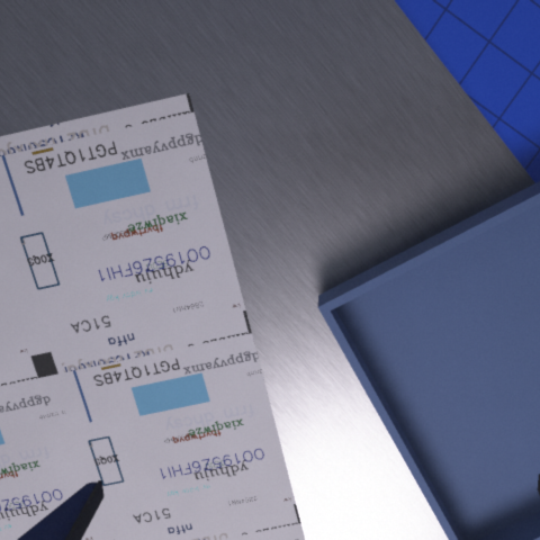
Is the surface at 380,243 within 4 cm of the gripper's line of approach? yes
Work out how far left or right the sheet of paper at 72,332 is from the claw. (in cm) Use signs: + is right. -14.3
Estimate how much forward motion is left before the fingertips draw even with the tray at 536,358. (in cm) 22.1
